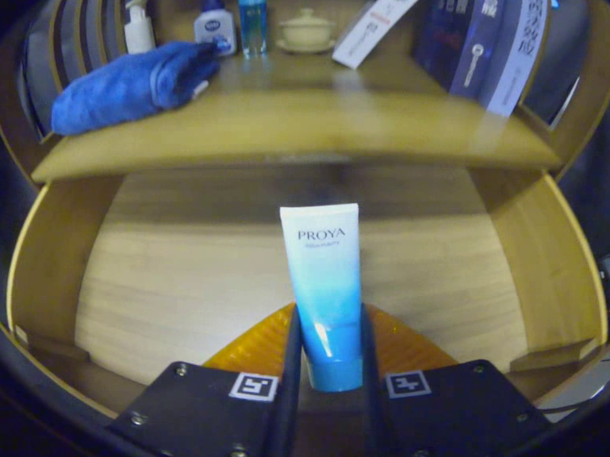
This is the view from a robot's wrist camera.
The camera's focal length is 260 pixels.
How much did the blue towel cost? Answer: The photo can't tell me that.
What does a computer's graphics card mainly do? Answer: It mainly renders images and video for display on a screen.
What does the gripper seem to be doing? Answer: It seems to be putting a PROYA item into a drawer or taking it out.
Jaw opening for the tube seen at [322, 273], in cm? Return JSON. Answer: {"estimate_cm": 3.4}
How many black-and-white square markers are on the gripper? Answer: There are two square markers on the gripper.
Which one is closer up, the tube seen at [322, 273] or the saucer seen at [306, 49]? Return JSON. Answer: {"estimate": "tube"}
